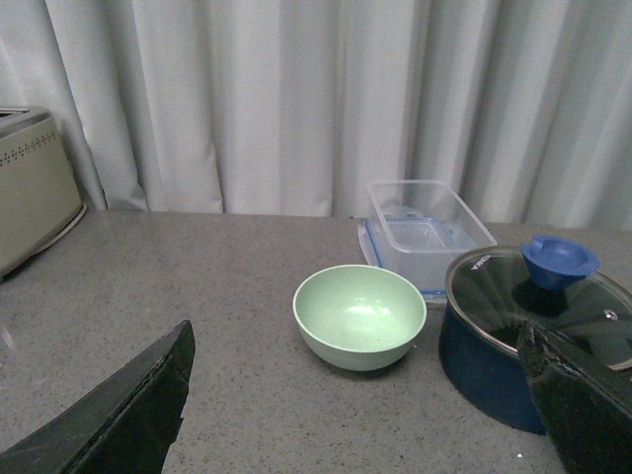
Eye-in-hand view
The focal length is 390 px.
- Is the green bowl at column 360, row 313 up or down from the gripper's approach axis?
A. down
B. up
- A.
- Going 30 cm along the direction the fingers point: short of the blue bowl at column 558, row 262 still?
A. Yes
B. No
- B.
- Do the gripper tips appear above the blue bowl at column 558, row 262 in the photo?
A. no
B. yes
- A.
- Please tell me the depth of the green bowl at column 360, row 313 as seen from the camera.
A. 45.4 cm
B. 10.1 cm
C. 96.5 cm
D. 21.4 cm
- A.
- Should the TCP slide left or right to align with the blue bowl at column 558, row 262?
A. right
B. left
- A.
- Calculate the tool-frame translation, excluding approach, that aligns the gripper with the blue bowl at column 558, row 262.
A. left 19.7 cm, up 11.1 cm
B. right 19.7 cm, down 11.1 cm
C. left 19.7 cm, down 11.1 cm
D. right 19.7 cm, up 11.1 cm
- B.
